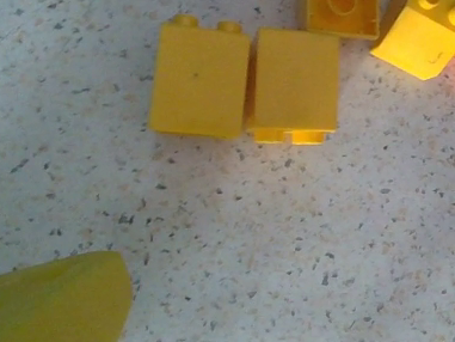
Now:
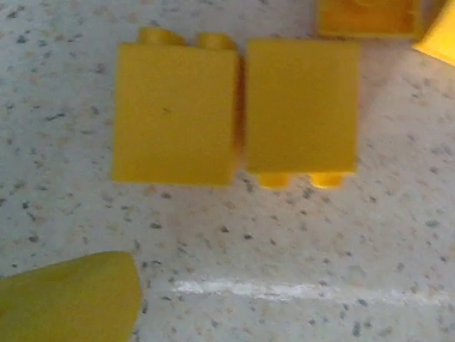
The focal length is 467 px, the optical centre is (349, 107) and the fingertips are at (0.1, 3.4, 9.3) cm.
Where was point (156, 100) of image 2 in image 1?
[188, 67]
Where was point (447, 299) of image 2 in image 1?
[397, 254]
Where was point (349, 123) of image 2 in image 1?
[332, 94]
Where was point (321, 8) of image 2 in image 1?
[309, 13]
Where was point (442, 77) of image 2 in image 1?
[391, 76]
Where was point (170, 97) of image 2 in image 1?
[199, 65]
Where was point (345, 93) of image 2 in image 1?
[330, 71]
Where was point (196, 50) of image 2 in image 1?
[220, 32]
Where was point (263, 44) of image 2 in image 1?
[271, 31]
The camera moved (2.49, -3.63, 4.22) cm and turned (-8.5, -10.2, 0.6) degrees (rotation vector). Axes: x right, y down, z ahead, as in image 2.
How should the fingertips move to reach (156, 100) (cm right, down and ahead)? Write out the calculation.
In image 1: (188, 67)
Lens distortion: small
With the camera's turn undone = (188, 67) rotated by (8.5, 10.2, -0.6) degrees = (273, 0)
Shift in x = 273 - 156 = 117 px
Pixels from centre = 273 - 349 = -76 px
Depth = (focal length × move right - pixels from centre × move ahead) / shift = (467 × 2.49 - (-76) × 4.22) / 117 = (1162.83 - (-320.72)) / 117 = 1483.55 / 117 = 12.7 cm
Right of the camera = (x - centre x) × depth / focal length = (156 - 349) × 12.7 / 467 = -5.2 cm
Down from the camera = (y - centre y) × depth / focal length = (100 - 107) × 12.7 / 467 = -0.2 cm
Offset = (right, down, depth) - fingertips = (-5.2, -0.2, 12.7) - (0.1, 3.4, 9.3) = (-5.3, -3.6, 3.4) cm
Between the fingers? no
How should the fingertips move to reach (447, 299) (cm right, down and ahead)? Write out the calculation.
In image 1: (397, 254)
Lens distortion: small
With the camera's turn undone = (397, 254) rotated by (8.5, 10.2, -0.6) degrees = (482, 183)
Shift in y = 183 - 299 = -116 px
Pixels from centre = 183 - 107 = 76 px
Depth = (focal length × move down - pixels from centre × move ahead) / shift = (467 × (-3.63) - 76 × 4.22) / (-116) = (-1695.21 - 320.72) / (-116) = -2015.93 / (-116) = 17.4 cm
Right of the camera = (x - centre x) × depth / focal length = (447 - 349) × 17.4 / 467 = 3.7 cm
Down from the camera = (y - centre y) × depth / focal length = (299 - 107) × 17.4 / 467 = 7.2 cm
Offset = (right, down, depth) - fingertips = (3.7, 7.2, 17.4) - (0.1, 3.4, 9.3) = (3.6, 3.8, 8.1) cm
Between the fingers? no
